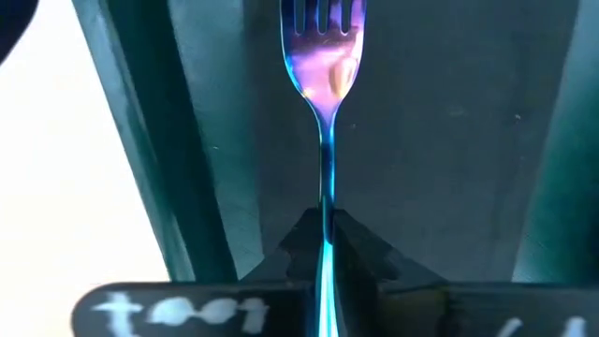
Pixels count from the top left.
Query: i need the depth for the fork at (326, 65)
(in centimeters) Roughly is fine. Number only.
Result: 10
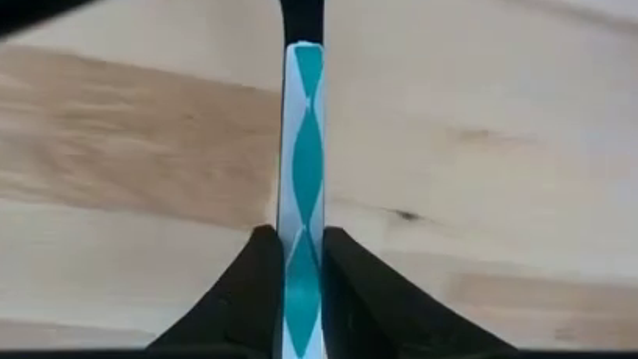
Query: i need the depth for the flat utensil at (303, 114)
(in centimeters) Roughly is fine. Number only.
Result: 11
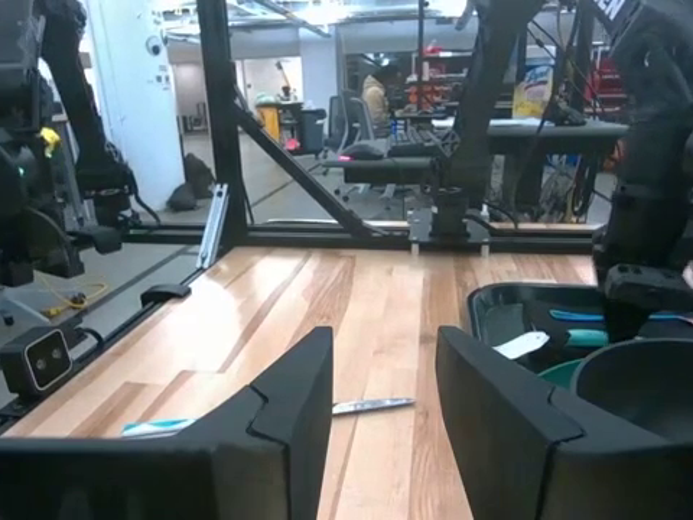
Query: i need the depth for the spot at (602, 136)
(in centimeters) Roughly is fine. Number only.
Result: 116
